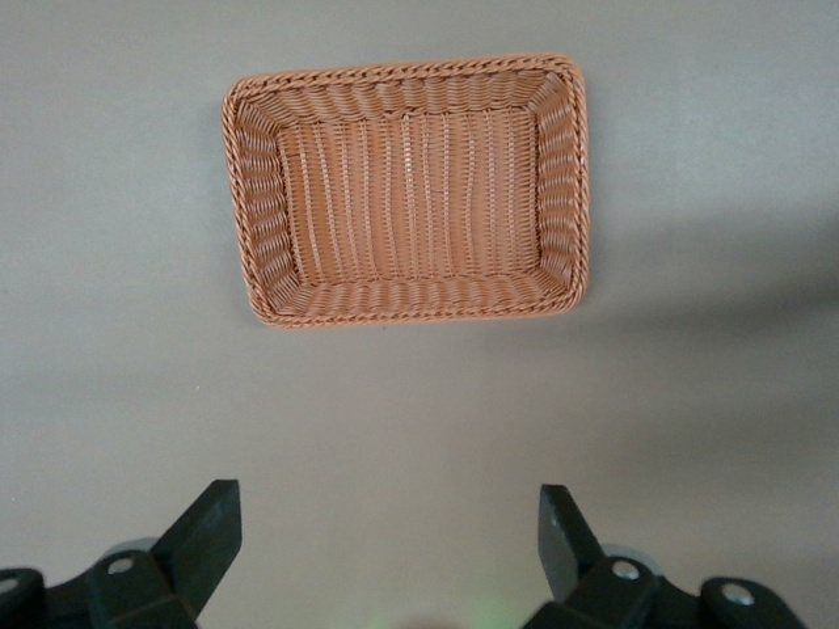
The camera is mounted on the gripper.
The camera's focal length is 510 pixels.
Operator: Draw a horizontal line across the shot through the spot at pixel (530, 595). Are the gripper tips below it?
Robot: No.
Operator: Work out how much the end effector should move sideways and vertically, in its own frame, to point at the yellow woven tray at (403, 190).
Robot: Shift 13 millimeters left and 168 millimeters up.
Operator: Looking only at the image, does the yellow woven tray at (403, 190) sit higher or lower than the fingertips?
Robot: The yellow woven tray at (403, 190) is higher in the image.
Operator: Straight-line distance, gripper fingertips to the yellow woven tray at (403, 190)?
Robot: 436 millimeters away.
